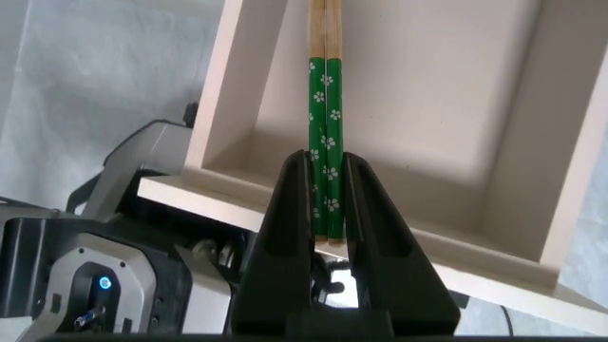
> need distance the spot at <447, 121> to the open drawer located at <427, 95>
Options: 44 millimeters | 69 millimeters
44 millimeters
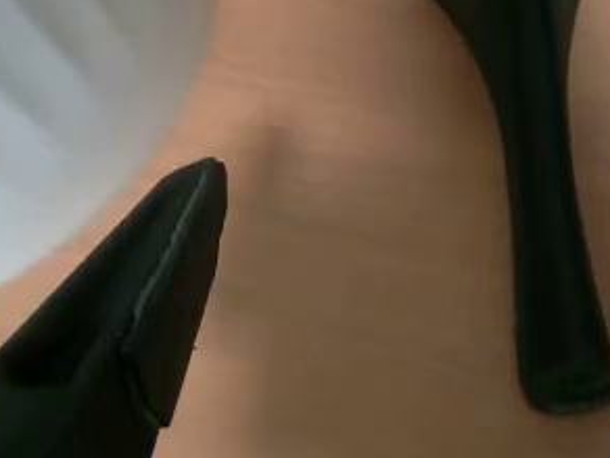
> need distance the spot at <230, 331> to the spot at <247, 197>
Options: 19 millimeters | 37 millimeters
37 millimeters
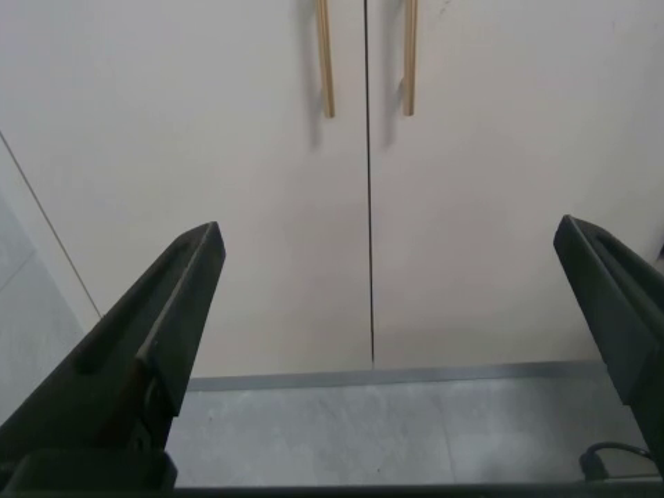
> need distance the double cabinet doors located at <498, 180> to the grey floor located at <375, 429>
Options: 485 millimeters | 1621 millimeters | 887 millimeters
485 millimeters
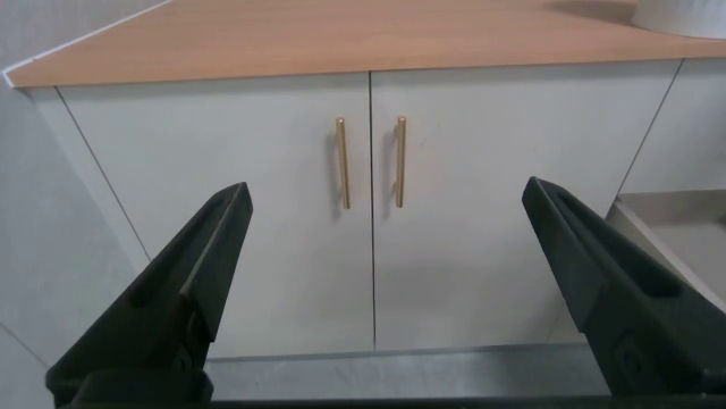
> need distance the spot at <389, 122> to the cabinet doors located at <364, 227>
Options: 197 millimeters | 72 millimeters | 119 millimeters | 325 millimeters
197 millimeters
